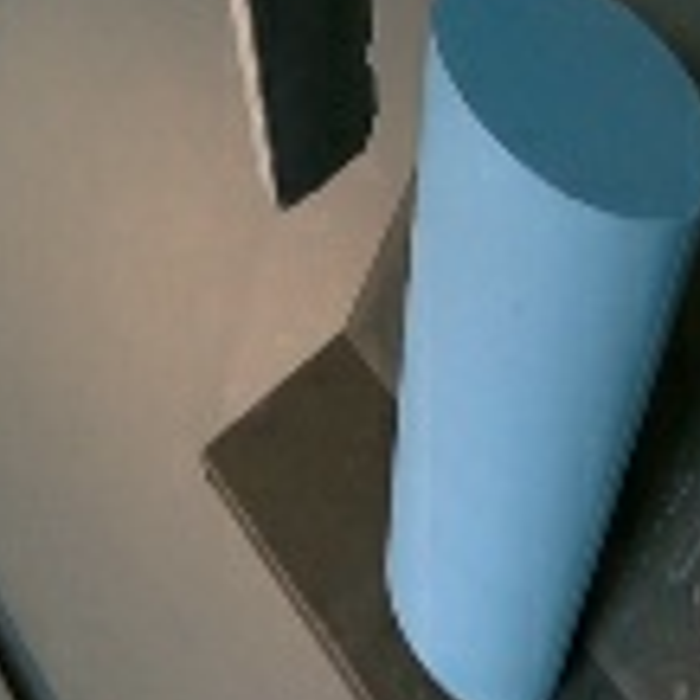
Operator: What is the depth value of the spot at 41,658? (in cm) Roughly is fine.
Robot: ~32 cm
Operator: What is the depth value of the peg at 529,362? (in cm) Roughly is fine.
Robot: ~13 cm
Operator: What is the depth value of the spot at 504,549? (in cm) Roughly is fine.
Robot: ~16 cm
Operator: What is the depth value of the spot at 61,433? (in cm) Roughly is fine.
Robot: ~31 cm
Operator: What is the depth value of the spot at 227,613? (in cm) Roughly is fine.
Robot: ~27 cm
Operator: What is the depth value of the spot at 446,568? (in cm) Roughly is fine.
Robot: ~17 cm
